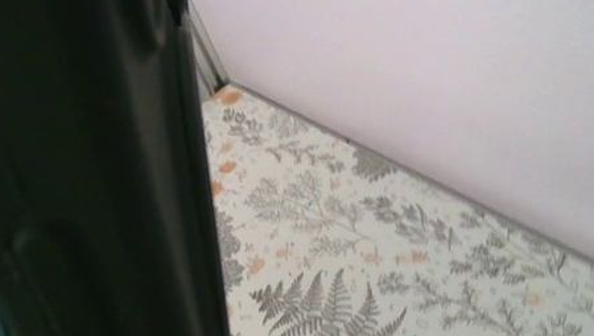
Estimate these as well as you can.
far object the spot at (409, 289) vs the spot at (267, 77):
the spot at (267, 77)
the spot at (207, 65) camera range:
82.6 cm
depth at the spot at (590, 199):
42.0 cm
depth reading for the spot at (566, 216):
45.3 cm
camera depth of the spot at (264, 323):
49.8 cm
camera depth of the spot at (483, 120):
45.7 cm
